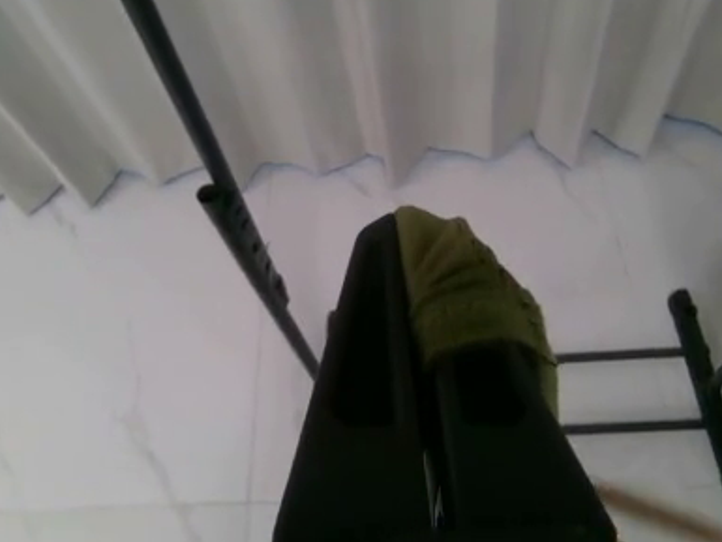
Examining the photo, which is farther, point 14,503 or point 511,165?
point 511,165

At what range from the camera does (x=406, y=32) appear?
46.68 inches

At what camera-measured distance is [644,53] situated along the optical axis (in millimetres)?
1230

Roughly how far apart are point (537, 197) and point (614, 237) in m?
0.196

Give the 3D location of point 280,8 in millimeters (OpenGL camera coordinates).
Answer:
(-150, 491, -1114)

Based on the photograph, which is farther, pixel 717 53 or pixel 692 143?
pixel 692 143

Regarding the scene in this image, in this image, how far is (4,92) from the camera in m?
1.269

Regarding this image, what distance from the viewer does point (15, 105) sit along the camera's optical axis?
4.271ft

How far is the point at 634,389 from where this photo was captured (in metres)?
1.213

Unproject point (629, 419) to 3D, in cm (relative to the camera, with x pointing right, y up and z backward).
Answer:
(51.9, -28.6, -118.9)

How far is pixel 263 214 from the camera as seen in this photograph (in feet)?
4.941

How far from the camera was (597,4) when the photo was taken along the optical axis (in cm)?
110.0

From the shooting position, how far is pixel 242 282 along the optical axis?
4.651 feet

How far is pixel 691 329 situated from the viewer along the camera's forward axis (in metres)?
1.227

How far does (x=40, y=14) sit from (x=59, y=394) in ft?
2.612

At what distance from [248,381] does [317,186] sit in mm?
526

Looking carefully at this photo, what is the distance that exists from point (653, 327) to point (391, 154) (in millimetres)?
679

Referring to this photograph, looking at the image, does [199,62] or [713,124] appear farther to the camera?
[713,124]

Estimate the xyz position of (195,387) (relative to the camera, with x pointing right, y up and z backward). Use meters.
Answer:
(-0.356, -0.251, -1.314)

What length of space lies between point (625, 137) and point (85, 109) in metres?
1.265

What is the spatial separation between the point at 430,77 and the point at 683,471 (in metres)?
0.924
